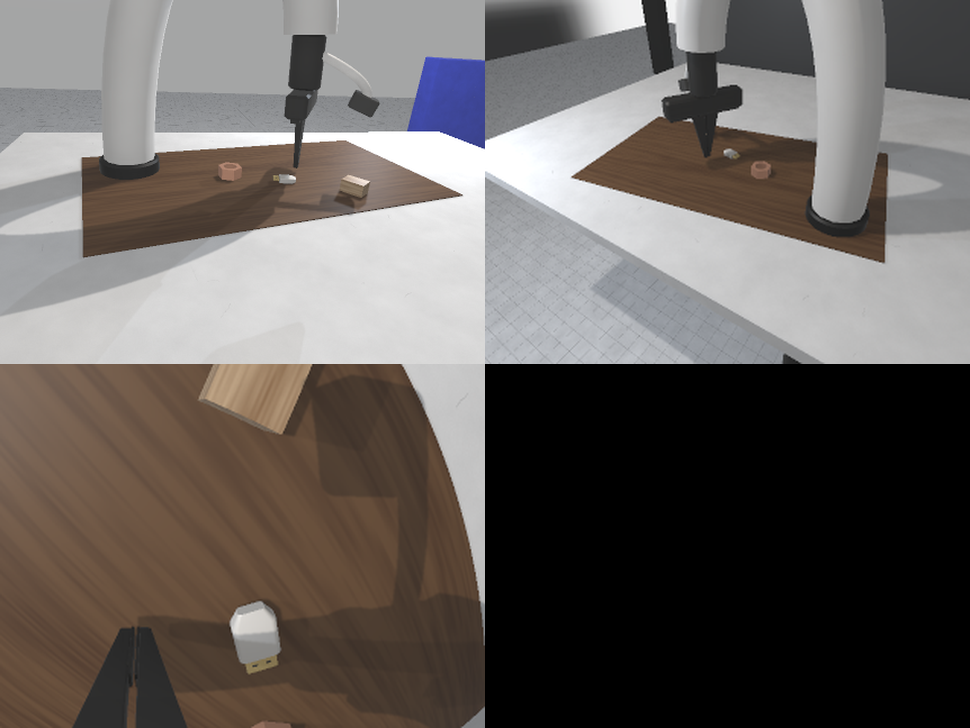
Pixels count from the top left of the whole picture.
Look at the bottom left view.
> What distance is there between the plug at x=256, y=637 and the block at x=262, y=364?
around 4 in
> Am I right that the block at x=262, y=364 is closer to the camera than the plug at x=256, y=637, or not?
yep
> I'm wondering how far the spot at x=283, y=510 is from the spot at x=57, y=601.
around 4 in
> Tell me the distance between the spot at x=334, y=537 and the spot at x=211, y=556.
around 2 in
